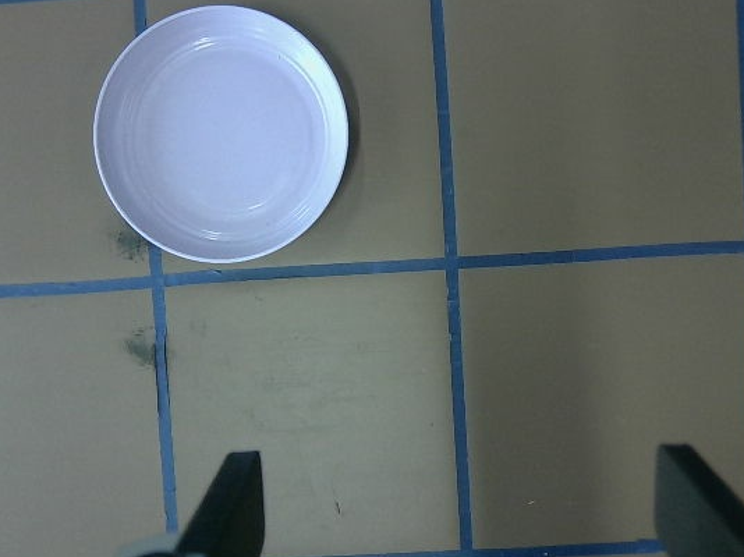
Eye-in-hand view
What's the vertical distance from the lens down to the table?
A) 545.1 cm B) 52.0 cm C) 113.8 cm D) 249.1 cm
B)
